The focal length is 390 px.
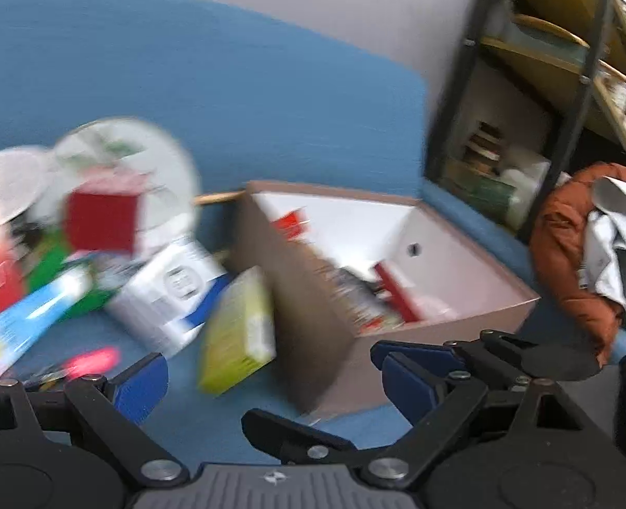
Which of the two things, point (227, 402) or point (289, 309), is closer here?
point (227, 402)

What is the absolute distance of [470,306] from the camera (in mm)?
510

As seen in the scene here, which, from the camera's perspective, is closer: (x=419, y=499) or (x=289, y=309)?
(x=419, y=499)

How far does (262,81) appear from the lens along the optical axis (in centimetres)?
45.8

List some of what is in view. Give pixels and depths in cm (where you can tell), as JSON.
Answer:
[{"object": "open cardboard box", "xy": [477, 327]}, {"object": "yellow-green box", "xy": [241, 333], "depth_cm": 31.4}, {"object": "blue tube", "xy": [20, 327], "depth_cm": 23.9}, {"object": "orange jacket", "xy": [558, 244], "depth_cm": 45.8}, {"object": "red box", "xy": [100, 217], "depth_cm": 35.4}]

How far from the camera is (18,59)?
11.22 inches

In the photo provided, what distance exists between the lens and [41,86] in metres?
0.31

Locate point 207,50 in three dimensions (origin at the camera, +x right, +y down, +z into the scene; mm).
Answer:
(-123, -249, 409)

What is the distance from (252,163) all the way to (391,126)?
249 millimetres

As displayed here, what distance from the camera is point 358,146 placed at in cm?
56.2

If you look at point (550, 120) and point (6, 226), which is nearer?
point (6, 226)

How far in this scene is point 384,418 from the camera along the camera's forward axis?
349 millimetres

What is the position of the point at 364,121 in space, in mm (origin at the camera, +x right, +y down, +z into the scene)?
(81, -202, 558)

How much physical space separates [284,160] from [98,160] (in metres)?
0.24

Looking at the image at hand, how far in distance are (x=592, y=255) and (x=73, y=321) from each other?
0.61 metres

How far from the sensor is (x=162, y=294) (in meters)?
0.33

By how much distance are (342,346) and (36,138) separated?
375 millimetres

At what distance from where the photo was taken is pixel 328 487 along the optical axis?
5.5 centimetres
